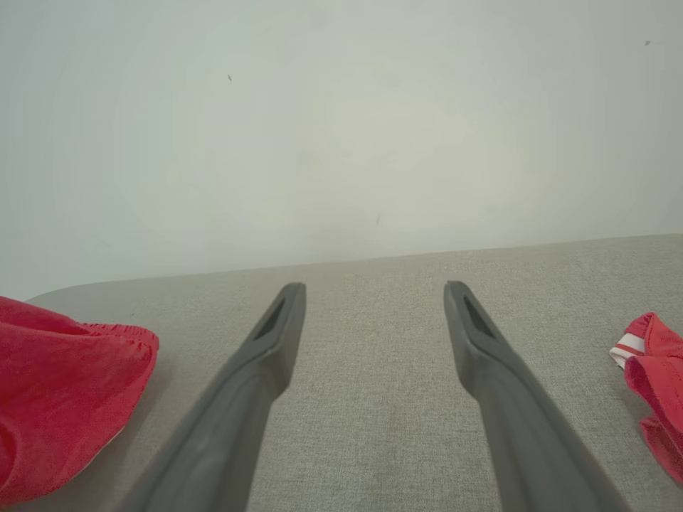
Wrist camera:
Please report the distance between the lens and pixel <537, 109>. Measure in cm.
42.6 centimeters.
From where this photo was taken, how far away is pixel <553, 359> in cm?
22.5 centimeters.
How much deeper does pixel <212, 286> sit in the image than pixel <362, 458> in cm?
24.9 centimeters.
Which sits further from the lens, pixel <200, 145> or pixel <20, 147>?
Pixel <20, 147>.
